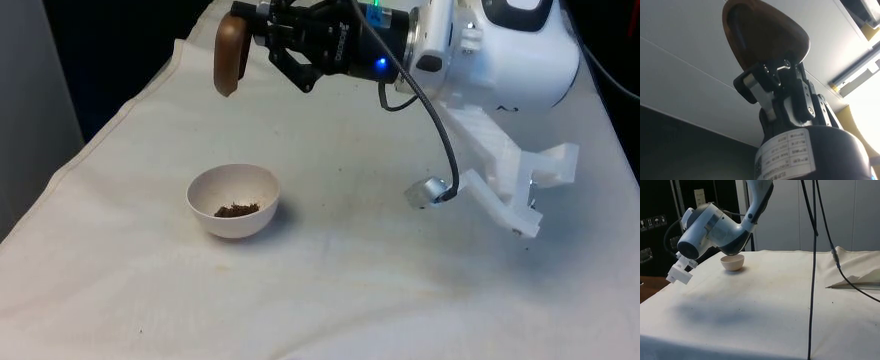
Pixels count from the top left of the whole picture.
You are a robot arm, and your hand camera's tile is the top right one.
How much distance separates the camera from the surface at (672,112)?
Estimated at 159.6 cm.
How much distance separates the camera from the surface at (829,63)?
Estimated at 164.9 cm.
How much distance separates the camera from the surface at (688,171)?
Estimated at 153.1 cm.
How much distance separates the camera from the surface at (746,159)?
Estimated at 200.5 cm.
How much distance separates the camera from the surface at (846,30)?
Estimated at 148.7 cm.
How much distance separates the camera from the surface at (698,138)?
Estimated at 171.8 cm.
